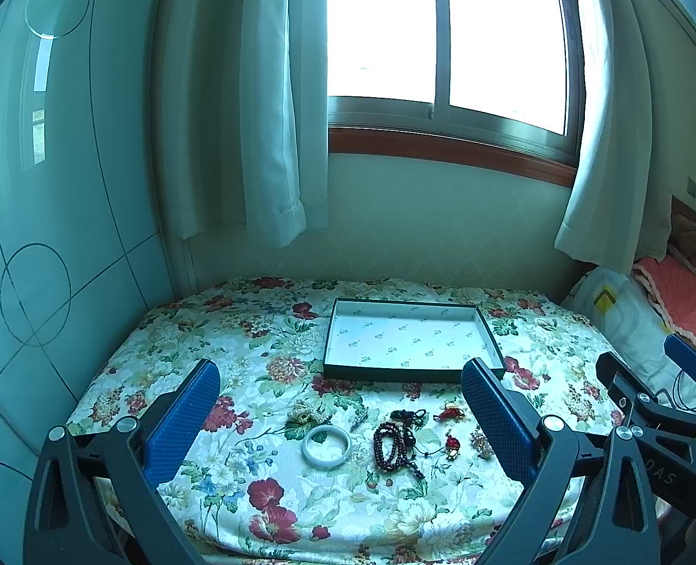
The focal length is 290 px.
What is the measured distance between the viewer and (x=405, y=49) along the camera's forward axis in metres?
0.673

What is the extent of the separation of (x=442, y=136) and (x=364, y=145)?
0.703 feet

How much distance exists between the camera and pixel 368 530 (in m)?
0.256

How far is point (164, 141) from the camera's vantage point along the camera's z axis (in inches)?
22.02

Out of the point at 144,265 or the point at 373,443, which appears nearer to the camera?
the point at 373,443

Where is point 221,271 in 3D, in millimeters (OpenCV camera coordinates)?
(-409, -35, 889)

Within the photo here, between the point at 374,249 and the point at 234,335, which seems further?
the point at 374,249

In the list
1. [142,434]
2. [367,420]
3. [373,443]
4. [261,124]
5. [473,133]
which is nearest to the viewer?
[142,434]

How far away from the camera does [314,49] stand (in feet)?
1.691

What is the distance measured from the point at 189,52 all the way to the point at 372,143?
54.2 centimetres

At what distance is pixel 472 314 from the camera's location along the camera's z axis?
0.645 meters

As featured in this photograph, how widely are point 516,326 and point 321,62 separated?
2.569 feet

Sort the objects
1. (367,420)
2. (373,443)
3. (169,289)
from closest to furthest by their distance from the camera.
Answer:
(373,443) → (367,420) → (169,289)

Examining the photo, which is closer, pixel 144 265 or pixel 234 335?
pixel 234 335

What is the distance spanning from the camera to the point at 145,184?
25.55 inches

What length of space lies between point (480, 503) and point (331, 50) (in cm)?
110.7

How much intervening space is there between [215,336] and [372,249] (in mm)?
501

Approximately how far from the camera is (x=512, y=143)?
2.532 feet

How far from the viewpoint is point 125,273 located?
602 millimetres

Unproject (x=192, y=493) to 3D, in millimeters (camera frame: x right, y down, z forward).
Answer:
(-202, 279, 269)

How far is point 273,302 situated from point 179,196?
37.1 cm

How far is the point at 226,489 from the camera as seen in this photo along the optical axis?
0.288 m

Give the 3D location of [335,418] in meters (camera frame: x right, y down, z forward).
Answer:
(-0.018, 0.209, 0.417)
